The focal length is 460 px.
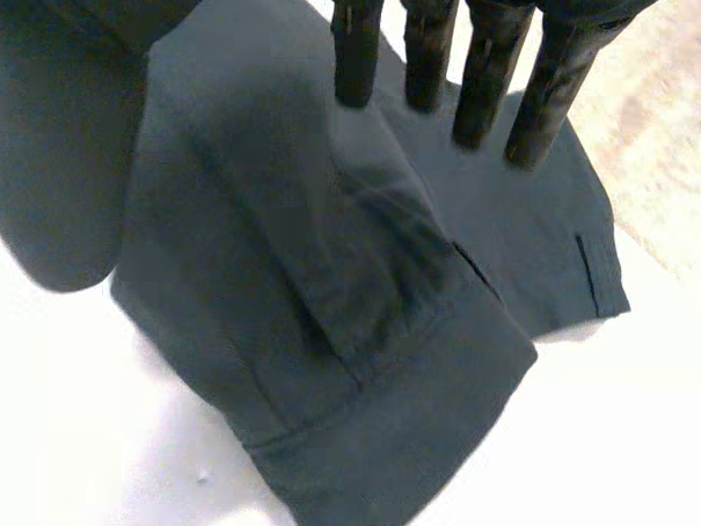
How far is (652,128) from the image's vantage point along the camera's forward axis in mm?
567

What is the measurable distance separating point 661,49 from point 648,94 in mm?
51

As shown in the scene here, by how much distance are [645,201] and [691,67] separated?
0.519ft

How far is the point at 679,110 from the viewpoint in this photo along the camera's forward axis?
0.547m

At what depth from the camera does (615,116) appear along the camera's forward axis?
0.592 meters

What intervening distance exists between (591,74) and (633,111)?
0.074m

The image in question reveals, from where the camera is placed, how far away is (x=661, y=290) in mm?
523

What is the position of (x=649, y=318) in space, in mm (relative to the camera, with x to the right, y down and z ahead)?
(303, 56, 466)

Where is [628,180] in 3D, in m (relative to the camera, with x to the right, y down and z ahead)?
(0.360, -0.107, 0.594)

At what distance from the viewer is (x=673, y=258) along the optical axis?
57.5cm

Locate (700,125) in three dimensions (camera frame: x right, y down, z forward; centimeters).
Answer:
(40.9, -16.1, 53.7)

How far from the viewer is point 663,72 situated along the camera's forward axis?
0.552 m

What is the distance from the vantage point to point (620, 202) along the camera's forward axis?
60.4cm

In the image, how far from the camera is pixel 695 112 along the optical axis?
1.763 ft

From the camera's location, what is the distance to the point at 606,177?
613 mm
